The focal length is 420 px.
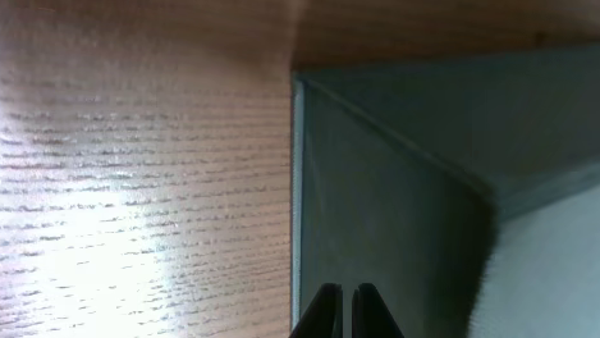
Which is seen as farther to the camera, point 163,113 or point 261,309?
point 261,309

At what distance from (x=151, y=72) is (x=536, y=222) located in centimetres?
9.6

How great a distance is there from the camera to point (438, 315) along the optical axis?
86 mm

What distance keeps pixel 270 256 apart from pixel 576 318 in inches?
3.94

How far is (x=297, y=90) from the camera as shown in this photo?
0.129 m

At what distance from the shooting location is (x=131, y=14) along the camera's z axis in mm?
102

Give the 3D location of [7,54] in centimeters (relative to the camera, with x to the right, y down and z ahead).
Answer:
(-6.3, -2.5, 9.6)

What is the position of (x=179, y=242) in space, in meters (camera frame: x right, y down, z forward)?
(-0.038, 0.023, 0.137)

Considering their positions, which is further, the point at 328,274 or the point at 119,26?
the point at 328,274

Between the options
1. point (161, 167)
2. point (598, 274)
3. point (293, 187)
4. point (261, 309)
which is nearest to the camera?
point (598, 274)

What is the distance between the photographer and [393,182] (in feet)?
0.301

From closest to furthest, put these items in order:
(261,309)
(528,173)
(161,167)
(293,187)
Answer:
(528,173)
(161,167)
(293,187)
(261,309)

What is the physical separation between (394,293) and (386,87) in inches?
2.25

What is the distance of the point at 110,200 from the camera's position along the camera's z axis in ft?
0.397

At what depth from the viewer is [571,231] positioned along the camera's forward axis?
0.082 metres

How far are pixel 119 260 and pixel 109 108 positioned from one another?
0.048 metres

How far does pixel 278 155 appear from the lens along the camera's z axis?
0.454 ft

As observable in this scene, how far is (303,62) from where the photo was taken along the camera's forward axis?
12.7 centimetres

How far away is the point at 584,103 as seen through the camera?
0.360ft

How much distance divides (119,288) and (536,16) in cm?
18.6

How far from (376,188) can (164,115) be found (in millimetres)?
61

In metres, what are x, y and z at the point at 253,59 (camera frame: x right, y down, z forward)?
(-0.013, -0.031, 0.120)

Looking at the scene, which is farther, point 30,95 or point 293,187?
point 293,187
